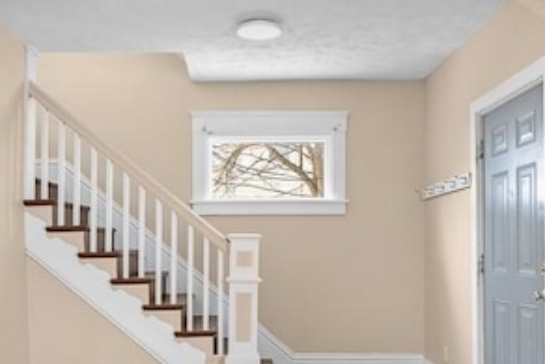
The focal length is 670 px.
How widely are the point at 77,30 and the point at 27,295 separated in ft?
6.07

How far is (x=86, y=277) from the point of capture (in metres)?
4.65

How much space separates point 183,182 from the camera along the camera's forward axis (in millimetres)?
6039

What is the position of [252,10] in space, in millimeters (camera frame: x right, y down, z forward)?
(-127, -1045, 4267)

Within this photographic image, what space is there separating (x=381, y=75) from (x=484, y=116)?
1.46 meters

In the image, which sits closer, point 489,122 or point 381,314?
point 489,122

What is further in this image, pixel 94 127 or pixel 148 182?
pixel 94 127

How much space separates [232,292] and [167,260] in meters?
0.98

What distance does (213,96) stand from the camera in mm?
6108

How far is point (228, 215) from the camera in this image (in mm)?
6010

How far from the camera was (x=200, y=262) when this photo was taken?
5.61 meters

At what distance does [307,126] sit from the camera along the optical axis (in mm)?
6079

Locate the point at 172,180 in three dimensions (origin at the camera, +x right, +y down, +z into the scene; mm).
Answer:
(-903, -8, 6033)

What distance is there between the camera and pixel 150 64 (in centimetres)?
611

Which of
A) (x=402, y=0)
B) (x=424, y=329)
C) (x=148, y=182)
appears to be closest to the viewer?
(x=402, y=0)

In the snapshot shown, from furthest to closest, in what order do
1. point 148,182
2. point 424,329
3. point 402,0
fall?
point 424,329, point 148,182, point 402,0

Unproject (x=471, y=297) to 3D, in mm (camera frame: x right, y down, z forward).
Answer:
(1405, 827, 4748)

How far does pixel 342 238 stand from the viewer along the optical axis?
6054 millimetres

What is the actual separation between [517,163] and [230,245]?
1.95m

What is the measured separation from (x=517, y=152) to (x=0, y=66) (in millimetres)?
3272

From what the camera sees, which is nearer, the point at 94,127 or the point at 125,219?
the point at 125,219

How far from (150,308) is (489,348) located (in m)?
2.34

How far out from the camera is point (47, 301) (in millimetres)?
4638
